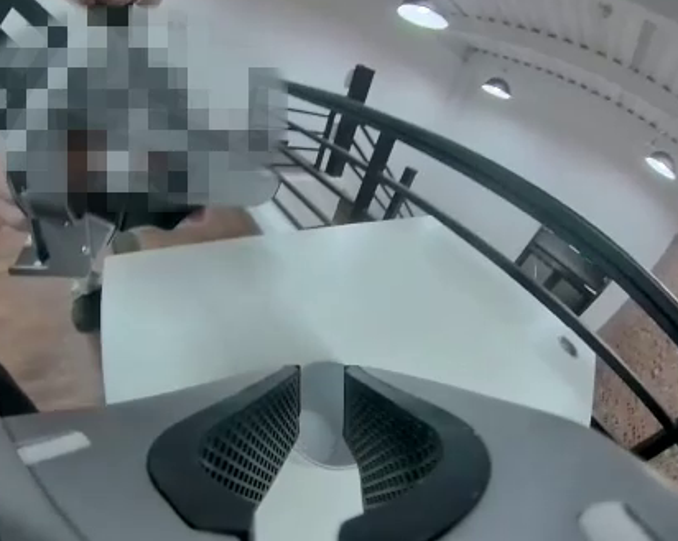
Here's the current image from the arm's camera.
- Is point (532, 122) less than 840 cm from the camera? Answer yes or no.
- yes
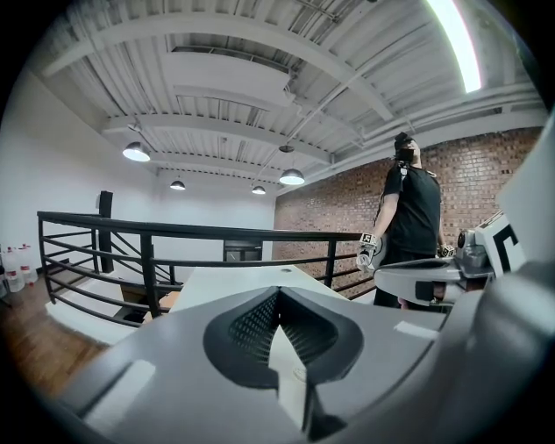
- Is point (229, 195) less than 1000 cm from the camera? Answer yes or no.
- yes
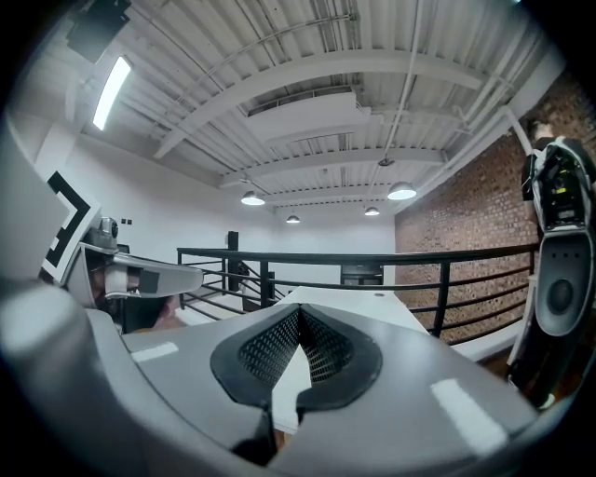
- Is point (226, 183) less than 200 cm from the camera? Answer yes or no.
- no
